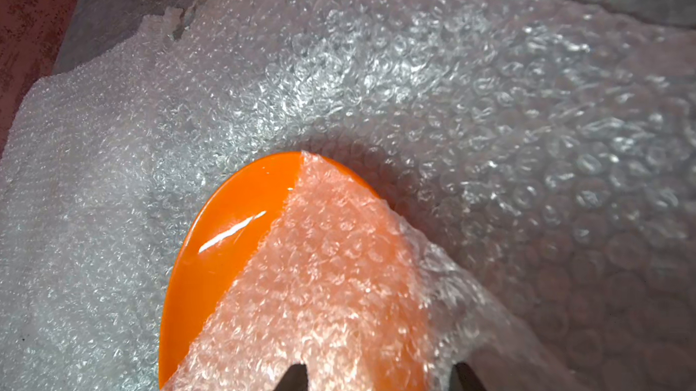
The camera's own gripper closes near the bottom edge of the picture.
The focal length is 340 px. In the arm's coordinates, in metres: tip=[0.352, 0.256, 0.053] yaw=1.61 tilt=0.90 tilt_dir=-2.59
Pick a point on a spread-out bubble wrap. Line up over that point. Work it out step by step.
Spread-out bubble wrap: at (619, 170)
Spot straight below the gripper: (410, 372)
Gap right in the image ≈ 0.068 m
Gap up in the image ≈ 0.059 m
Image right, in the arm's axes = (cos(yaw), sin(yaw)) = (cos(1.61), sin(1.61)) = (-0.039, 0.999)
Image up, in the arm's axes = (-sin(yaw), cos(yaw)) = (-0.999, -0.039)
Move = gap right × image right + gap up × image up = 0.068 × (-0.039, 0.999) + 0.059 × (-0.999, -0.039) = (-0.062, 0.066) m
Target = tip + move = (0.352, 0.256) + (-0.062, 0.066) = (0.290, 0.322) m
Length of the move = √((-0.062)² + 0.066²) = 0.091 m
Lined up before the move (within 0.02 m)? 0.091 ≥ 0.02, so no
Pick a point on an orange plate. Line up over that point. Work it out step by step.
Orange plate: at (241, 210)
Spot straight below the gripper: (410, 372)
Gap right in the image ≈ -0.092 m
Gap up in the image ≈ 0.063 m
Image right, in the arm's axes = (cos(yaw), sin(yaw)) = (cos(1.61), sin(1.61)) = (-0.039, 0.999)
Image up, in the arm's axes = (-sin(yaw), cos(yaw)) = (-0.999, -0.039)
Move = gap right × image right + gap up × image up = -0.092 × (-0.039, 0.999) + 0.063 × (-0.999, -0.039) = (-0.059, -0.094) m
Target = tip + move = (0.352, 0.256) + (-0.059, -0.094) = (0.293, 0.162) m
Length of the move = √((-0.059)² + (-0.094)²) = 0.111 m
Lined up before the move (within 0.02 m)? 0.111 ≥ 0.02, so no
